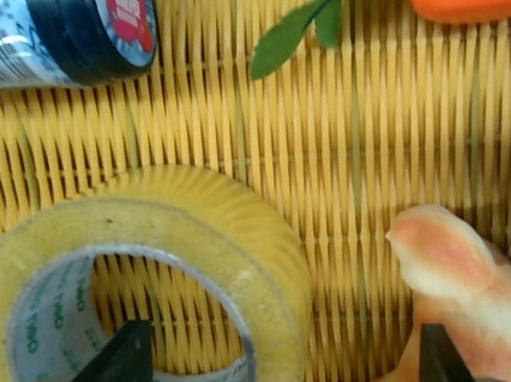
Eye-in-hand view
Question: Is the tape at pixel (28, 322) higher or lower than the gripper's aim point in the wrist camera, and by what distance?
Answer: Up: 0.9 cm.

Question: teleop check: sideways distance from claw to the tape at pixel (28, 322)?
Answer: Left: 8.7 cm.

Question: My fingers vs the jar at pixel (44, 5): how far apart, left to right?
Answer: Left: 6.4 cm.

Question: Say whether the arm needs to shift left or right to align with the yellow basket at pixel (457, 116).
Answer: Right.

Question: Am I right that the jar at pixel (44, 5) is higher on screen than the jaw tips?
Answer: Yes.

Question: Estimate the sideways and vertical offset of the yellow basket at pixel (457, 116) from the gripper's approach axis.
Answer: Right: 6.2 cm, up: 7.7 cm.

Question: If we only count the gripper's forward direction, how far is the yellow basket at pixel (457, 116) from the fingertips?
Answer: 1.6 cm.

